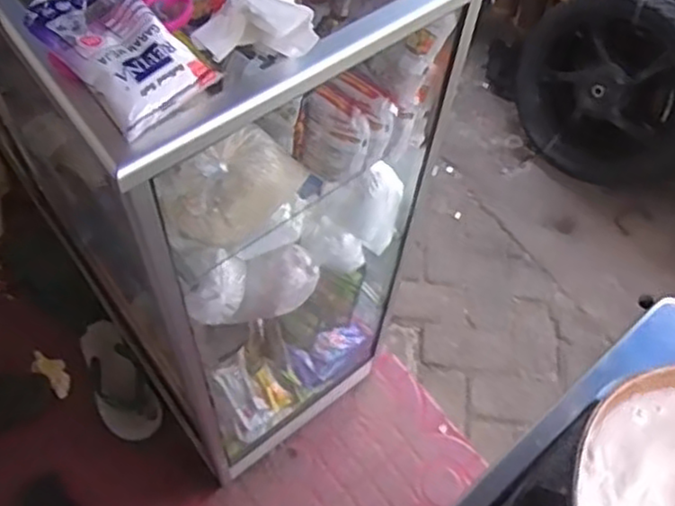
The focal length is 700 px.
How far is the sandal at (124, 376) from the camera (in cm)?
139.4
